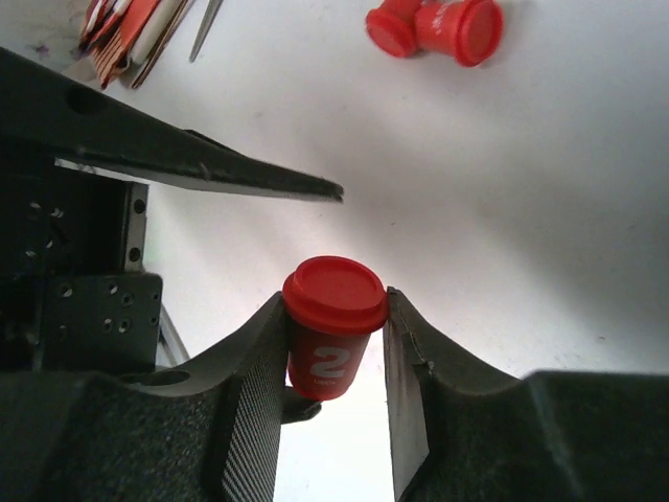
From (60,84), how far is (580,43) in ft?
0.74

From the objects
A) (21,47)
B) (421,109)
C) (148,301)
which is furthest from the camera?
(21,47)

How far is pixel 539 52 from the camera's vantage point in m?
0.21

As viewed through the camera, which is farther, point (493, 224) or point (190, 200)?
point (190, 200)

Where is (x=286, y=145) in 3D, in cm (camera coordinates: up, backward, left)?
(8.0, -30.6, 3.8)

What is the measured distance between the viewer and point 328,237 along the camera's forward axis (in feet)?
0.91

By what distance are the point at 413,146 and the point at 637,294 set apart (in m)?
0.14

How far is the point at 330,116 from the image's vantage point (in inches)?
11.28

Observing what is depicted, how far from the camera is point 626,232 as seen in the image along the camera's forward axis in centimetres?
18.7

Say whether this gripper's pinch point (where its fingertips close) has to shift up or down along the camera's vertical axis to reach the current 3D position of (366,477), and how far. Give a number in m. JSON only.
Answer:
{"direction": "down", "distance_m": 0.118}

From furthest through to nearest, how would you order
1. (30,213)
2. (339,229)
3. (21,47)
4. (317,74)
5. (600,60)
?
(21,47) > (317,74) > (339,229) > (600,60) > (30,213)

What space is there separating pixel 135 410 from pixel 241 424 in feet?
0.11

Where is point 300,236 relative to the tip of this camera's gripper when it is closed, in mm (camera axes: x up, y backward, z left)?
(30, -143, 21)

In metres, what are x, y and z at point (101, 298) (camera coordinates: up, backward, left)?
(-0.015, -0.136, 0.078)

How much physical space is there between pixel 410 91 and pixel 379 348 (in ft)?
0.53

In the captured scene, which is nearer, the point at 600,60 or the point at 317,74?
the point at 600,60

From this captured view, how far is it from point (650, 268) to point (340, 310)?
151 millimetres

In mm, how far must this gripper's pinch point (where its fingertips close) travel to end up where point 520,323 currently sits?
116

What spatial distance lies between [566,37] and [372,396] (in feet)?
0.74

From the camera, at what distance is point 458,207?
0.759ft

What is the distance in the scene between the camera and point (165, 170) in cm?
11.7

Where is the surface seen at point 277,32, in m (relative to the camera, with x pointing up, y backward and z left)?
(0.175, -0.323, 0.048)

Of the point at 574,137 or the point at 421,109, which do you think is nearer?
the point at 574,137

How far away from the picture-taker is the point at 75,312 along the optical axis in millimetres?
128

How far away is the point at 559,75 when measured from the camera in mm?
208

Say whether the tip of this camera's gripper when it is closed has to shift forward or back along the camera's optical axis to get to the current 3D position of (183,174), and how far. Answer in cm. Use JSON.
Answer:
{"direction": "back", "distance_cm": 2.9}

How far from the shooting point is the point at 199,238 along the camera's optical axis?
0.35 metres
